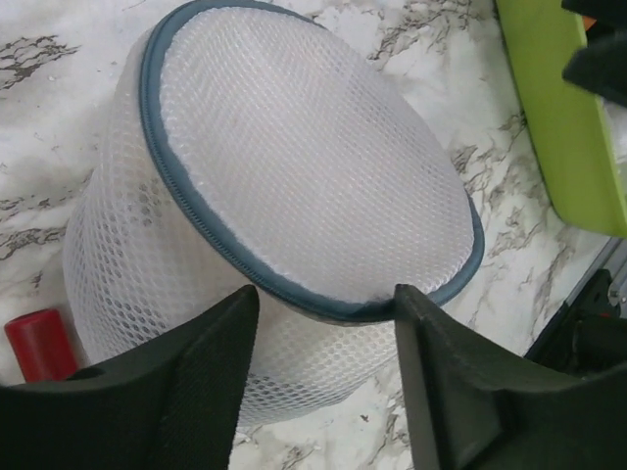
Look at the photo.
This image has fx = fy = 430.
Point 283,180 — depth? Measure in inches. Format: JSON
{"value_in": 6.3}
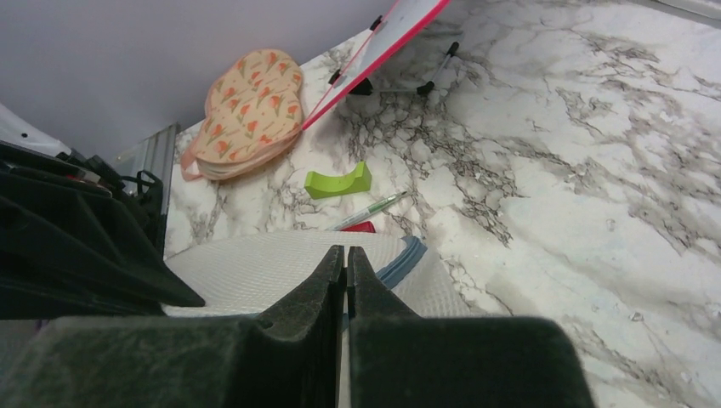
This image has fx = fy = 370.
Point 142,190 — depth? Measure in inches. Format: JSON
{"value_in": 23.8}
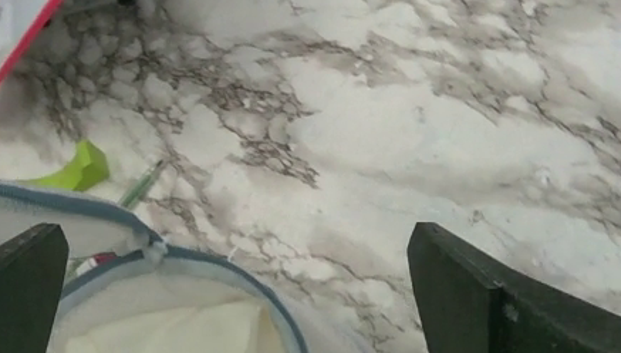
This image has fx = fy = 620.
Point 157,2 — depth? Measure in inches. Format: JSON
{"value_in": 20.8}
